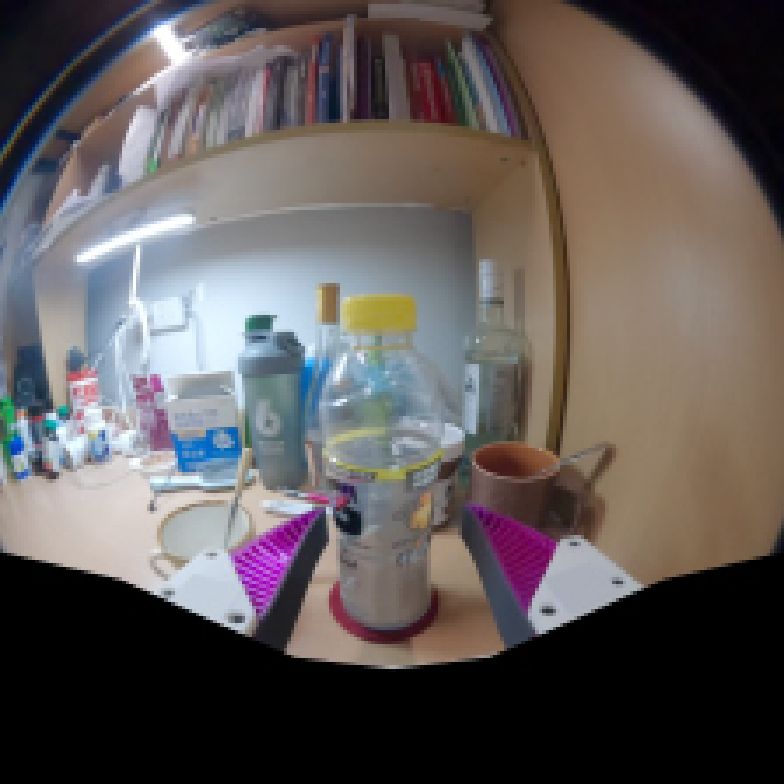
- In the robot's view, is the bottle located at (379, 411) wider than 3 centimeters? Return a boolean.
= true
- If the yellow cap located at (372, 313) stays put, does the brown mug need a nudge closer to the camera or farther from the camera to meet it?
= closer
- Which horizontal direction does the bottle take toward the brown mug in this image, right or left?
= right
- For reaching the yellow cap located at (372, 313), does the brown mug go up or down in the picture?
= up
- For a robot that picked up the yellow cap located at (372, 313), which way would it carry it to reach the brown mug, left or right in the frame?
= right
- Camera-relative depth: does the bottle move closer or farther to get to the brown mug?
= farther
